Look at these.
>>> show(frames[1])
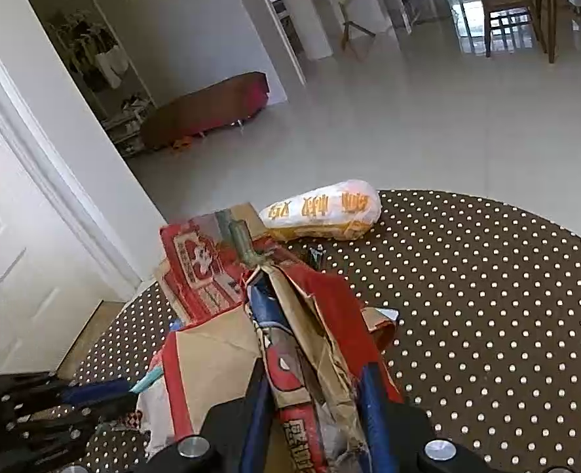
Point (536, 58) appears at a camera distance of 7.9 ft.
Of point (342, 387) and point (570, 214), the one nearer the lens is point (342, 387).
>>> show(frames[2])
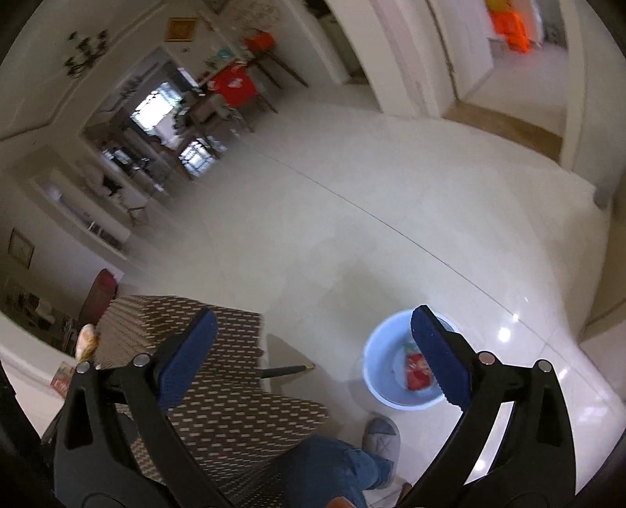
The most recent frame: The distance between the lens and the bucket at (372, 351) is 2.0 ft.
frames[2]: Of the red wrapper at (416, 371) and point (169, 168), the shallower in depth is the red wrapper at (416, 371).
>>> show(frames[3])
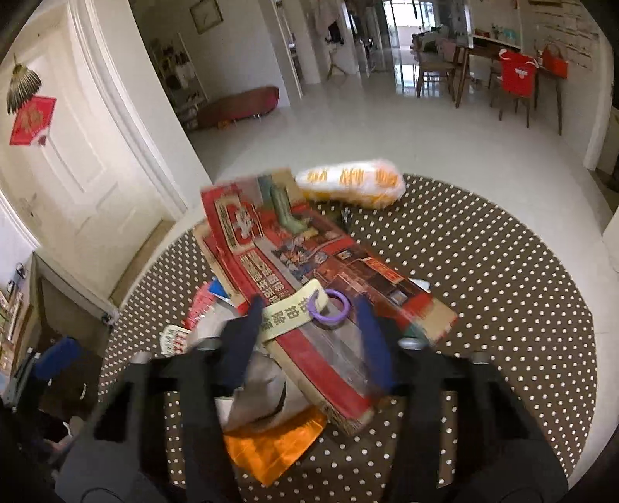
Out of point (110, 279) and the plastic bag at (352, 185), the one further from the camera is point (110, 279).
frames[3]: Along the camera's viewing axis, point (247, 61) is 7.8 ft out.
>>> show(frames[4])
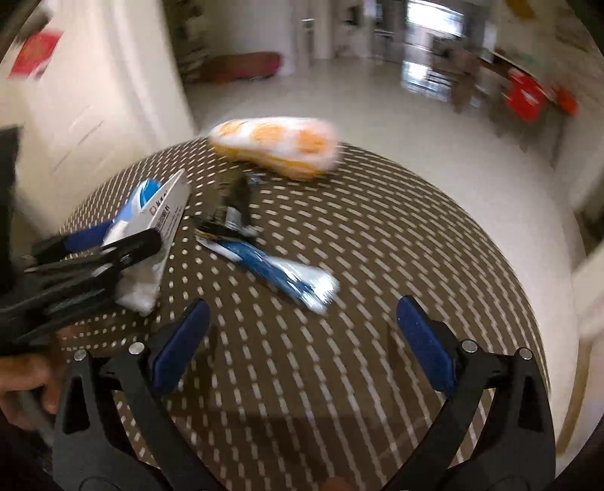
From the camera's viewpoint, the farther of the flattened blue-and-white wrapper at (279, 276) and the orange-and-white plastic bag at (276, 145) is the orange-and-white plastic bag.
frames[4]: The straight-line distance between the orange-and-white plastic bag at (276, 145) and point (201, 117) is 8.0 ft.
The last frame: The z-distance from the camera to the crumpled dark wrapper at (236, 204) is 0.5 ft.
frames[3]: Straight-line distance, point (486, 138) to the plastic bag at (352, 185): 7.5 ft.
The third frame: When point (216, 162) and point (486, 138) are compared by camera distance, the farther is point (216, 162).
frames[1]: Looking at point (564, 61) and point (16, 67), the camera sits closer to point (16, 67).
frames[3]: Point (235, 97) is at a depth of 8.9 ft.
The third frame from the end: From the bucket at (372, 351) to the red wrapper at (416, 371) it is 0.6 ft.
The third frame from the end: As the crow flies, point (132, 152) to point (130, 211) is 4.0 ft.
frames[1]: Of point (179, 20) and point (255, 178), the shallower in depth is point (255, 178).
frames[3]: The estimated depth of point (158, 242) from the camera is 5.0 ft.
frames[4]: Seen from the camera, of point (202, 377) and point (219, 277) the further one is point (219, 277).
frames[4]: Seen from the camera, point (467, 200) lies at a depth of 3.9 ft.
